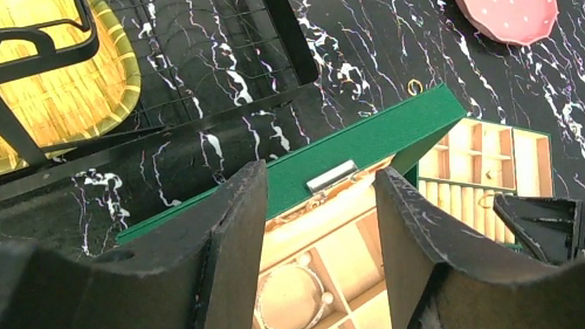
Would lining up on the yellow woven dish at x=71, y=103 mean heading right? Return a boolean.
false
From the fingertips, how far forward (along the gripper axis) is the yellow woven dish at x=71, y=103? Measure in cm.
17.9
